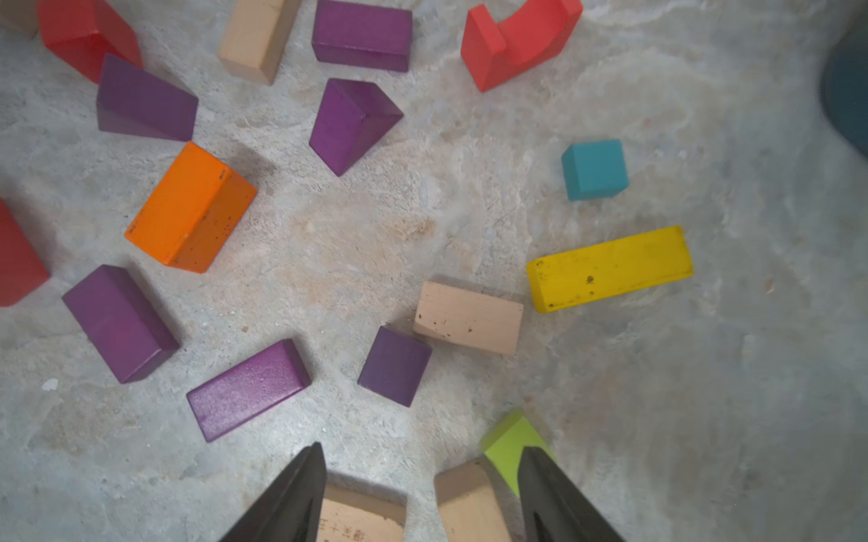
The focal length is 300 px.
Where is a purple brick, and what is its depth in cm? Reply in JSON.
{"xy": [134, 341], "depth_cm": 16.8}
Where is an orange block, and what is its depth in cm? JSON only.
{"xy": [197, 204], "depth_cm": 16.0}
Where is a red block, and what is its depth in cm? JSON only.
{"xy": [86, 30], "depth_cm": 16.6}
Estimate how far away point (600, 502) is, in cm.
17.9
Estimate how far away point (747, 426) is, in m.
0.184
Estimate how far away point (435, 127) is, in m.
0.197
